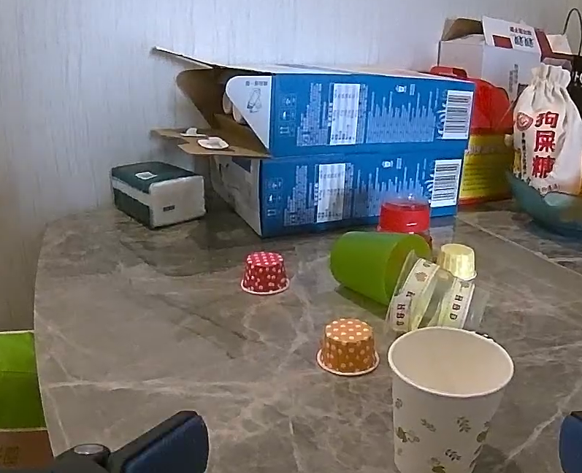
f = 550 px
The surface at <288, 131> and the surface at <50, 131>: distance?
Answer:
about 0.396 m
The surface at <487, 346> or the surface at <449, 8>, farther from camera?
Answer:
the surface at <449, 8>
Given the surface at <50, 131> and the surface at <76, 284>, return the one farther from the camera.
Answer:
the surface at <50, 131>
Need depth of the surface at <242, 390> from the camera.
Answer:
about 0.404 m
